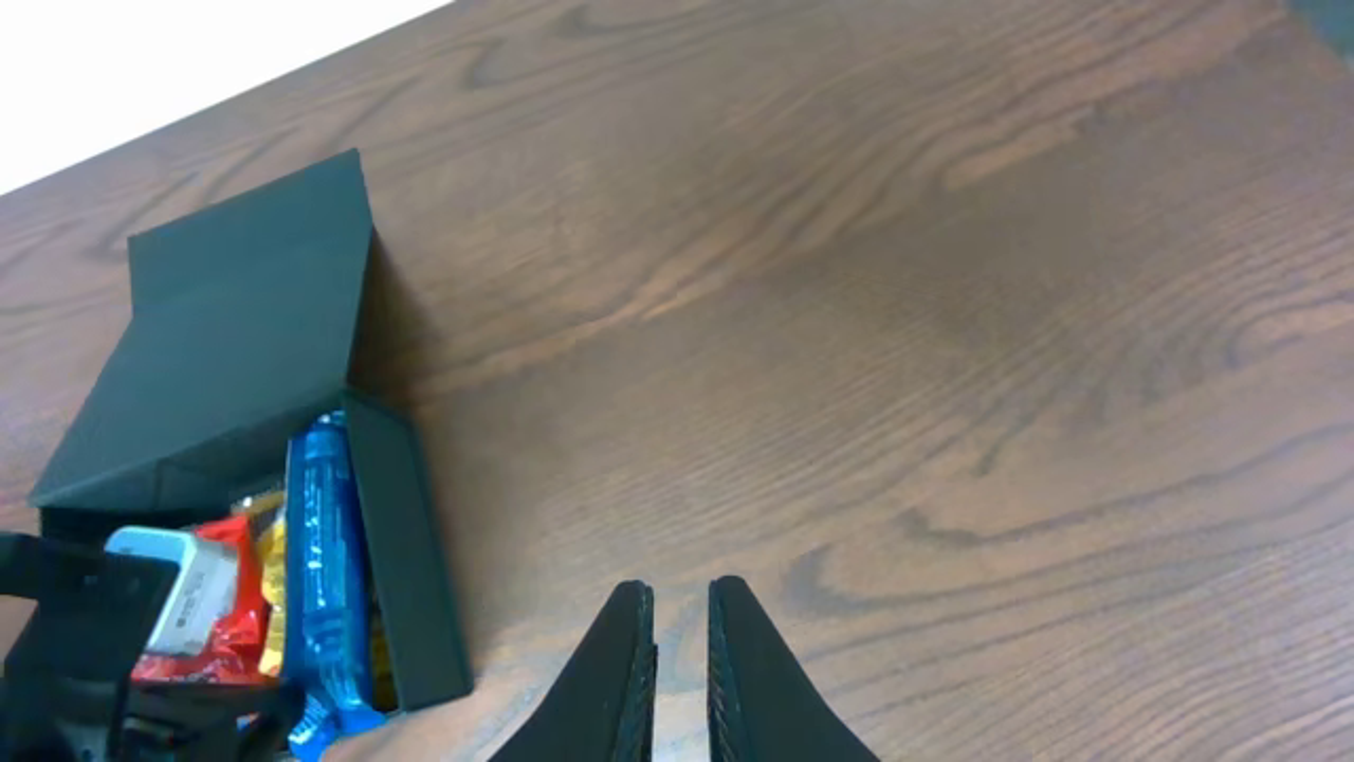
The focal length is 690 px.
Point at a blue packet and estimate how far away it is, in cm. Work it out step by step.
Location: (326, 663)
Endpoints: (289, 589), (365, 582)
Span in the image = sqrt((365 - 289)^2 + (589 - 582)^2) = 76 px
Actual span ≈ 3.7 cm
Distance = focal length * actual span / span in the image = 690 * 3.7 / 76 = 33.6 cm
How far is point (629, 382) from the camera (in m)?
0.452
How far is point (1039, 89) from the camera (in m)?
0.476
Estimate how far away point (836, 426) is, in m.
0.423
